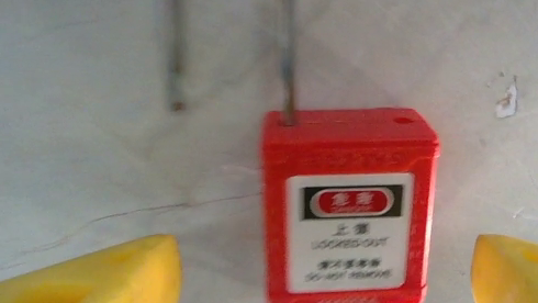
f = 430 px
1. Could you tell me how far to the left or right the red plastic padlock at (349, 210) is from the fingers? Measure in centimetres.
Right: 0.5 cm.
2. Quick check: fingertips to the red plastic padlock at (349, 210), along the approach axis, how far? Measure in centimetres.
0.6 cm.
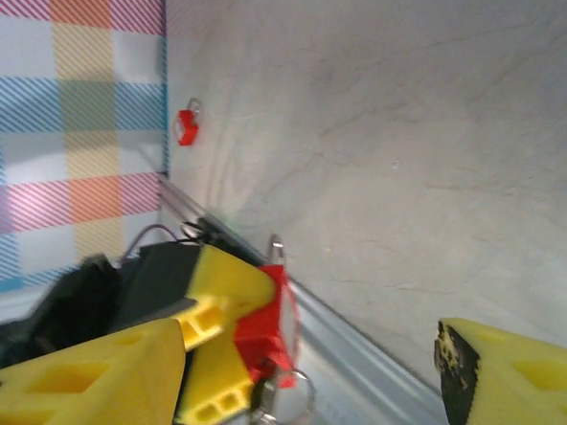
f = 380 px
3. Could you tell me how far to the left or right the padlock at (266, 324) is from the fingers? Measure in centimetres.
Left: 1.7 cm.
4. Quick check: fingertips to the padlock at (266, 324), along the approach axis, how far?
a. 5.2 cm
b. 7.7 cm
a
